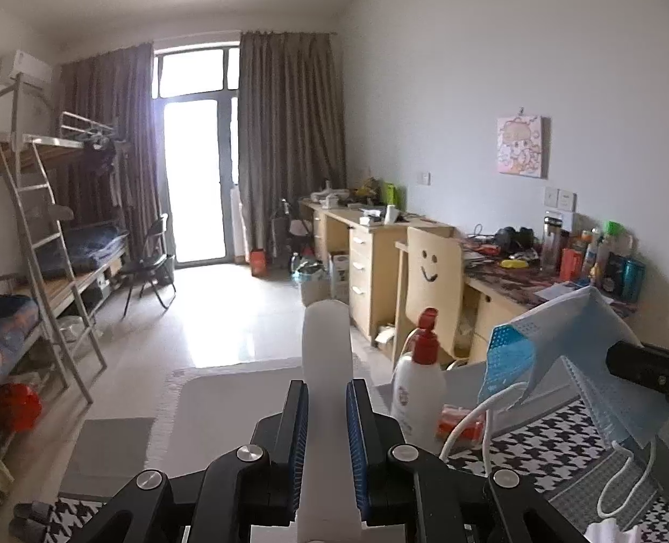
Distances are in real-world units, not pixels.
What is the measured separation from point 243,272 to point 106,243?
149.1 centimetres

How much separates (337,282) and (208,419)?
7.916 feet

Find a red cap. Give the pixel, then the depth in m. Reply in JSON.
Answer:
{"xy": [425, 349], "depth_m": 0.306}

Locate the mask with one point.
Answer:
(560, 354)

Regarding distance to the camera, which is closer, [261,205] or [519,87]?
[519,87]

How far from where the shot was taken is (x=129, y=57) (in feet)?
8.52

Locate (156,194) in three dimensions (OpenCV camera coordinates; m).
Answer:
(-1.914, -0.879, 3.176)

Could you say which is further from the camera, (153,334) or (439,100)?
(153,334)

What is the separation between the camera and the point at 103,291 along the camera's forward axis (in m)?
2.48

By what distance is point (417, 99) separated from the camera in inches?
84.51

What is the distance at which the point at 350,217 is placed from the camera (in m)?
2.25

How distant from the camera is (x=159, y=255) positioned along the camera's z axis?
278.9 cm

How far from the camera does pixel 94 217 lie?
2.94m

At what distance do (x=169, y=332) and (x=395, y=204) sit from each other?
6.553 feet

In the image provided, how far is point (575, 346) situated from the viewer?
12.9 cm

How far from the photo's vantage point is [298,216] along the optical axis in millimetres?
3390

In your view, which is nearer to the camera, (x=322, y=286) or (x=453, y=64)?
(x=453, y=64)

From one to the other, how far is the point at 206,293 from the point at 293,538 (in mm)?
2999

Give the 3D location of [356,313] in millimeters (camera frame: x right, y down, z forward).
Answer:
(149, 286, 2254)
